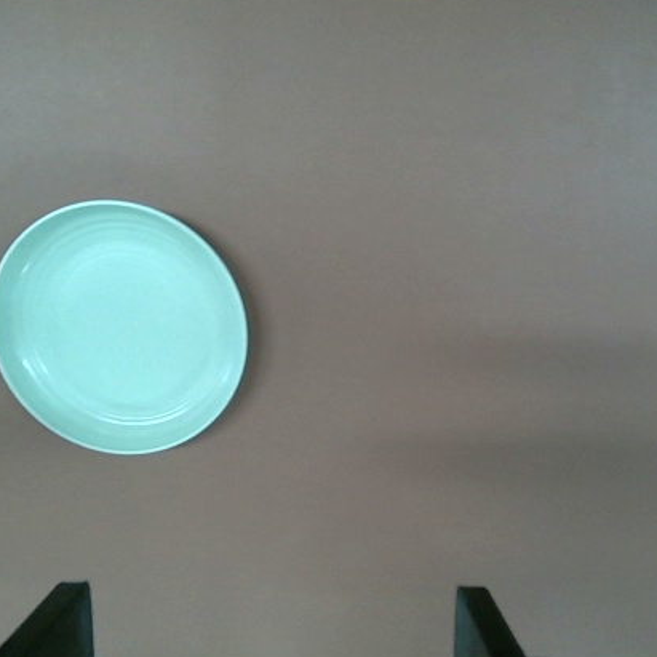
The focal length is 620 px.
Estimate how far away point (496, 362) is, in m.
0.50
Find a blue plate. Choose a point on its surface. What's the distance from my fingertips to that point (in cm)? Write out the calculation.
Where the fingertips would meet: pixel (279, 600), depth ~ 16.4 cm
Blue plate: pixel (119, 336), depth ~ 49.5 cm
Forward = object depth - fingertip depth = 49.5 - 16.4 = 33.1 cm
Right of the fingertips ~ -15.0 cm
Down from the fingertips ~ -9.1 cm
Total distance = sqrt(forward**2 + right**2 + down**2) = sqrt(33.1**2 + (-15.0)**2 + (-9.1)**2) = 37.5 cm
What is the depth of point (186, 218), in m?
0.47
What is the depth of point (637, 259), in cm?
47.7
